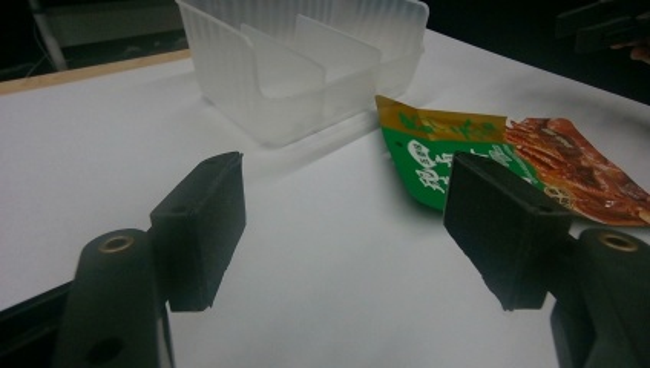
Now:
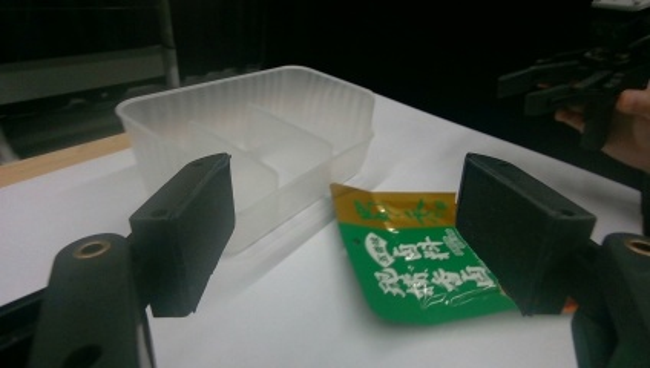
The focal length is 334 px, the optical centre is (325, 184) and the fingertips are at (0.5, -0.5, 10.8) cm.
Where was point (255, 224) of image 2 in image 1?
[299, 117]
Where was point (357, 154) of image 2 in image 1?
[406, 68]
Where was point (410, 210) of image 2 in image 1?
[455, 127]
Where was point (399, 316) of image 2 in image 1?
[437, 205]
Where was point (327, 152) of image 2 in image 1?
[375, 58]
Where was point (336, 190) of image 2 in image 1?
[381, 102]
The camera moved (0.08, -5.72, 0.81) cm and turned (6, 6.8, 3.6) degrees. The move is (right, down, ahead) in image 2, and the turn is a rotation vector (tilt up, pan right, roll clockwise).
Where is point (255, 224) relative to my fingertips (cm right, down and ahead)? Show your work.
In image 1: (299, 117)
Lens distortion: small
Without the rotation = (299, 117) rotated by (-6, -6.8, -3.6) degrees = (256, 155)
Shift in y = 155 − 224 = -69 px
Pixels from centre = 155 − 184 = -29 px
Depth = (focal length × move down − pixels from centre × move ahead) / shift = (334 × (-5.72) − (-29) × 0.81) / (-69) = (-1910.48 − (-23.49)) / (-69) = -1886.99 / (-69) = 27.3 cm
Right of the camera = (x − centre x) × depth / focal length = (255 − 325) × 27.3 / 334 = -5.7 cm
Down from the camera = (y − centre y) × depth / focal length = (224 − 184) × 27.3 / 334 = 3.3 cm
Offset = (right, down, depth) − fingertips = (-5.7, 3.3, 27.3) − (0.5, -0.5, 10.8) = (-6.2, 3.8, 16.5) cm
Would the fingertips close on that exact spot? no
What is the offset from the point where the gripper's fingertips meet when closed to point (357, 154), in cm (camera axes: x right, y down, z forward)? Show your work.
In image 1: (406, 68)
Lens distortion: small
Without the rotation = (406, 68) rotated by (-6, -6.8, -3.6) degrees = (357, 104)
Shift in y = 104 − 154 = -50 px
Pixels from centre = 104 − 184 = -80 px
Depth = (focal length × move down − pixels from centre × move ahead) / shift = (334 × (-5.72) − (-80) × 0.81) / (-50) = (-1910.48 − (-64.8)) / (-50) = -1845.68 / (-50) = 36.9 cm
Right of the camera = (x − centre x) × depth / focal length = (357 − 325) × 36.9 / 334 = 3.5 cm
Down from the camera = (y − centre y) × depth / focal length = (154 − 184) × 36.9 / 334 = -3.3 cm
Offset = (right, down, depth) − fingertips = (3.5, -3.3, 36.9) − (0.5, -0.5, 10.8) = (3.0, -2.8, 26.1) cm
Would the fingertips close on that exact spot? no
